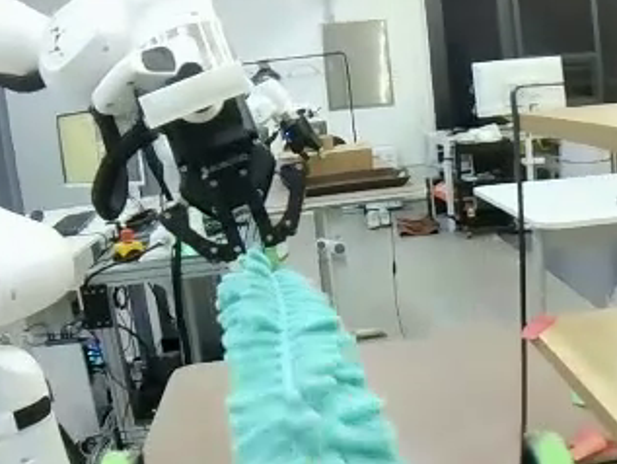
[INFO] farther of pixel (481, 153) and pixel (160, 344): pixel (481, 153)
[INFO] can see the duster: YES
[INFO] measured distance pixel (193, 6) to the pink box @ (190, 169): no pink box in this image
